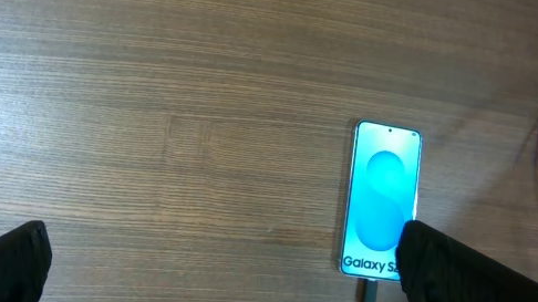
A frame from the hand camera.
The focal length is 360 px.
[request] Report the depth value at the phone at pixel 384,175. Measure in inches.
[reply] about 13.6 in
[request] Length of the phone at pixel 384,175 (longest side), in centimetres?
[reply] about 14.6 cm
